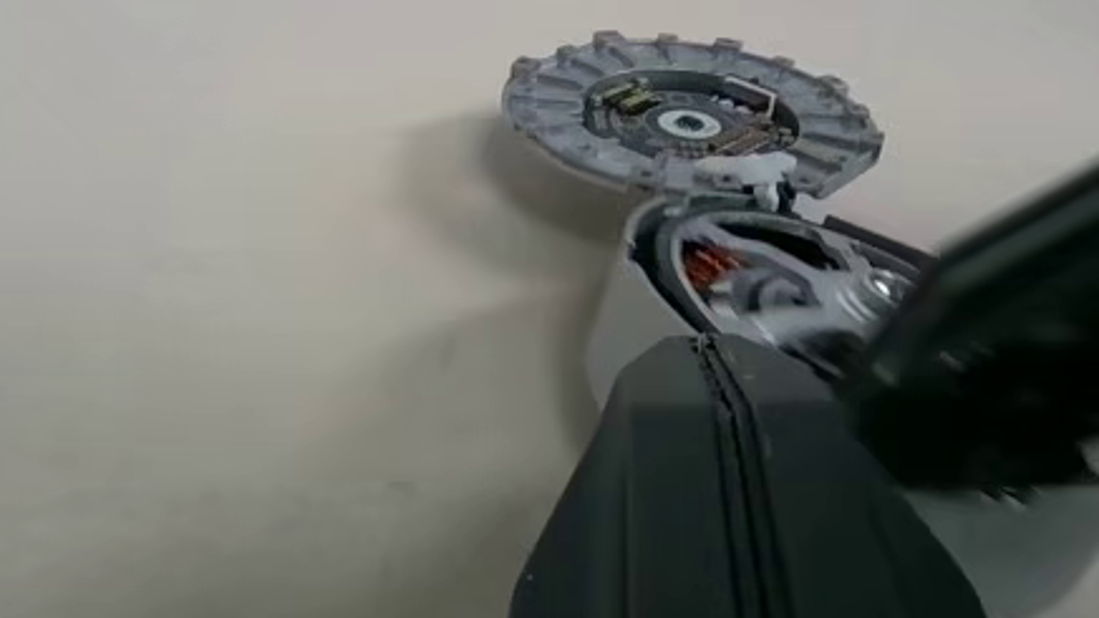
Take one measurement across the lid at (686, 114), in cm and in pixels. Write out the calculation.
Physical size ≈ 9.3 cm
Edges: (502, 107), (872, 123)
Size in pixels = √((872 − 502)² + (123 − 107)²) = 370 px
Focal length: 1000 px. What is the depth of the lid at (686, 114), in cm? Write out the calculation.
Distance = focal length × physical size / size in pixels = 1000 × 9.3 / 370 = 25.1 cm
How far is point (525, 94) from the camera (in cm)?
23.2
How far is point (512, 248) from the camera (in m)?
0.226
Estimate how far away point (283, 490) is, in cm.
15.2
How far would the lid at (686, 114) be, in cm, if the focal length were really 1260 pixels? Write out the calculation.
Distance = focal length × physical size / size in pixels = 1260 × 9.3 / 370 = 31.7 cm
